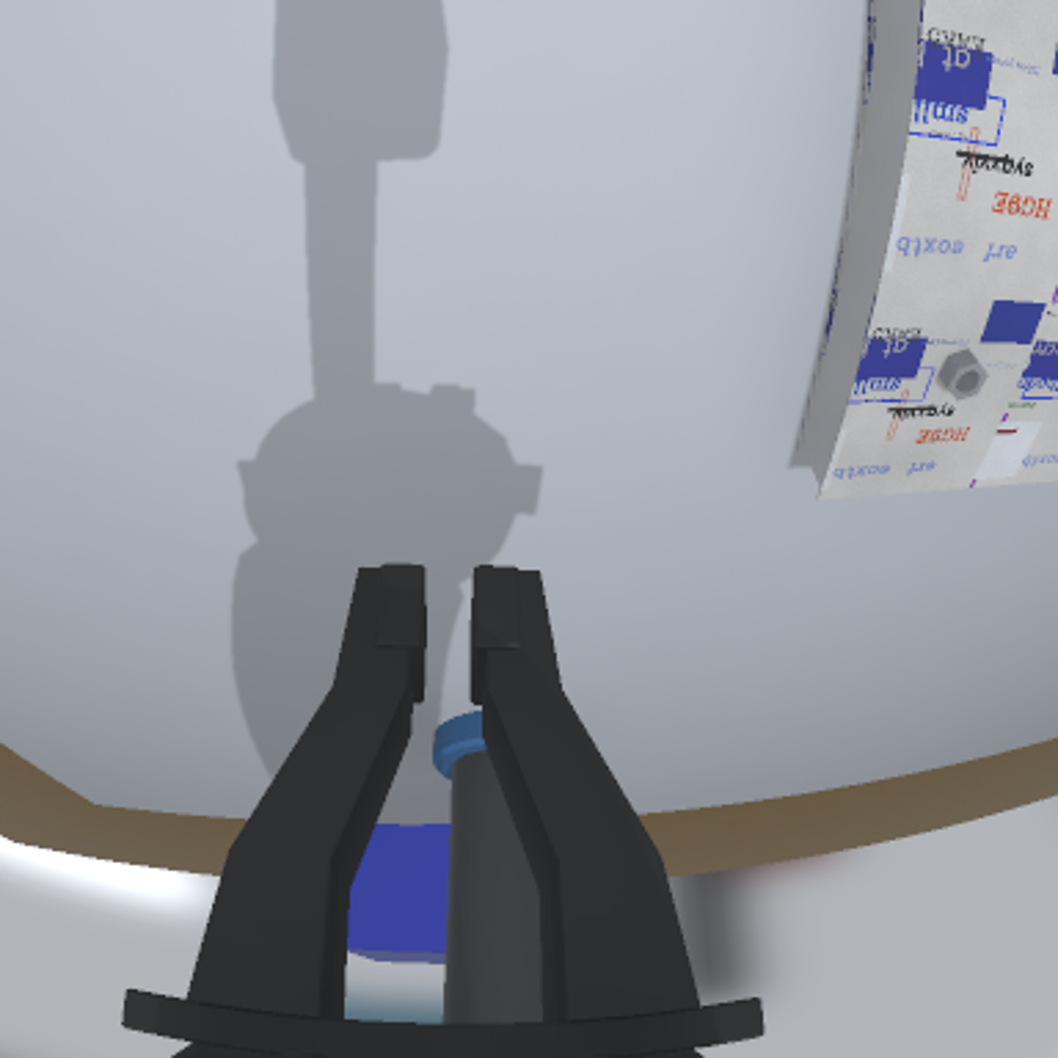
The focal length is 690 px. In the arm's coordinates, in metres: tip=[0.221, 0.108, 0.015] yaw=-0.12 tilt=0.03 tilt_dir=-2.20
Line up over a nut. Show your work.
Nut: at (968, 378)
Spot straight below the gripper: (459, 315)
Offset right in the image: about 0.149 m
Offset up in the image: about 0.015 m, after correcting for the viewing angle (in raw pixels, the point is below the landing spot)
Image right, in the arm's axes = (cos(yaw), sin(yaw)) = (cos(-0.12), sin(-0.12)) = (0.993, -0.120)
Image up, in the arm's axes = (-sin(yaw), cos(yaw)) = (0.120, 0.993)
Move = offset right * image right + offset up * image up = 0.149 * (0.993, -0.120) + 0.015 * (0.120, 0.993) = (0.150, -0.003) m
Goal = tip + move = (0.221, 0.108) + (0.150, -0.003) = (0.371, 0.105) m
Length of the move = sqrt(0.150^2 + (-0.003)^2) = 0.150 m
Lined up before moving (within 0.02 m)? 0.150 >= 0.02, so no
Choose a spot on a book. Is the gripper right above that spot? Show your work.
Book: at (993, 243)
Spot straight below the gripper: (459, 315)
Offset right in the image: about 0.136 m
Offset up in the image: about 0.057 m
Image right, in the arm's axes = (cos(yaw), sin(yaw)) = (cos(-0.12), sin(-0.12)) = (0.993, -0.120)
Image up, in the arm's axes = (-sin(yaw), cos(yaw)) = (0.120, 0.993)
Move = offset right * image right + offset up * image up = 0.136 * (0.993, -0.120) + 0.057 * (0.120, 0.993) = (0.142, 0.040) m
Goal = tip + move = (0.221, 0.108) + (0.142, 0.040) = (0.363, 0.148) m
Length of the move = sqrt(0.142^2 + 0.040^2) = 0.148 m
Lined up (within 0.02 m)? 0.148 >= 0.02, so no
